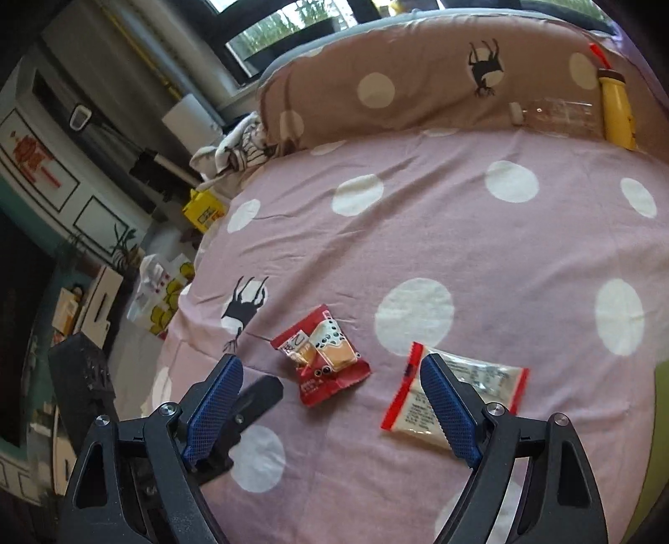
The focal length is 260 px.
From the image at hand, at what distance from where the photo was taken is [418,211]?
259 mm

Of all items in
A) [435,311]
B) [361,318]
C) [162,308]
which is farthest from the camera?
[162,308]

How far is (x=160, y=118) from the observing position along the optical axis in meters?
0.81

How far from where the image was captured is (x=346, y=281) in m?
0.26

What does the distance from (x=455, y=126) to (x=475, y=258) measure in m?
0.27

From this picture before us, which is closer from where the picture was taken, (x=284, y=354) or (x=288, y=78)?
(x=284, y=354)

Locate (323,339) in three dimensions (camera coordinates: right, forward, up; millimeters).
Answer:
(-8, 213, -44)

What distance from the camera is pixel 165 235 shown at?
169.3 cm

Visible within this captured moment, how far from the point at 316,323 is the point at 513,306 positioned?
0.564 ft

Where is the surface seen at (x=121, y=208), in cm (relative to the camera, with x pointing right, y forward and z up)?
(-177.6, 156.2, 66.0)

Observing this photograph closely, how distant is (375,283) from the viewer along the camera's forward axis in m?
0.24

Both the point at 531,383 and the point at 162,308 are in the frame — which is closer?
the point at 531,383

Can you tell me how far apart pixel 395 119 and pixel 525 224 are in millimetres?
308

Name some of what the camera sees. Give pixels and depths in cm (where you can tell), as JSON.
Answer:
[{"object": "clear bottle", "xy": [552, 113]}, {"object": "yellow bottle", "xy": [615, 111]}, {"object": "brown dotted bolster", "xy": [418, 80], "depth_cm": 31.0}]

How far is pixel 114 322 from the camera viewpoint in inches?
56.44

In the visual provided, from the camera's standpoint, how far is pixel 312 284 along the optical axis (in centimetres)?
26.9

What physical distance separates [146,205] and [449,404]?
2.50 metres

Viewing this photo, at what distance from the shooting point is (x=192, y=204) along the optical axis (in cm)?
72.6
